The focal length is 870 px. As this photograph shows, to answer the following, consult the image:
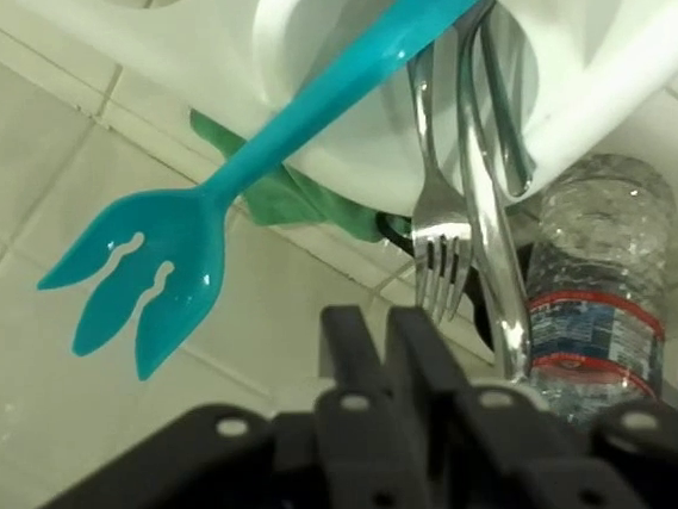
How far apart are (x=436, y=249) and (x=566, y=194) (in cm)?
13.4

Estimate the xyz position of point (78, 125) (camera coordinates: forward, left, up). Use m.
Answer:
(0.559, 0.172, 0.085)

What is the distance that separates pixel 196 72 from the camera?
0.35 m

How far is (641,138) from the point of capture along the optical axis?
1.491 ft

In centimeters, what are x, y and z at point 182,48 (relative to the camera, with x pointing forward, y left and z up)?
(34.7, 6.3, 8.3)

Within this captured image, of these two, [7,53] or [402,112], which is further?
[7,53]

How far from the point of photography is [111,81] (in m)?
0.54

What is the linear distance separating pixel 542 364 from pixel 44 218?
30.5 centimetres

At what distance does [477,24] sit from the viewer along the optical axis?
1.165 feet

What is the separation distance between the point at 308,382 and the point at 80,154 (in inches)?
8.19

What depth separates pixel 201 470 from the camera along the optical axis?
109 mm

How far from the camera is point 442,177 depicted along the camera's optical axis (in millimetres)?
352

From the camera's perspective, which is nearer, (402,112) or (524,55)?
(524,55)

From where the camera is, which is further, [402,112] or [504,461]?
[402,112]

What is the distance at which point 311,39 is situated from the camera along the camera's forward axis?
0.34m

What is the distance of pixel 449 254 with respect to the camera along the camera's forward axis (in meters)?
0.36

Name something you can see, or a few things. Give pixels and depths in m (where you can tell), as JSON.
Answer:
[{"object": "teal pronged utensil", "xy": [216, 208]}, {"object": "silver spoon", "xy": [470, 150], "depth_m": 0.346}]

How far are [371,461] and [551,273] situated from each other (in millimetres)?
334
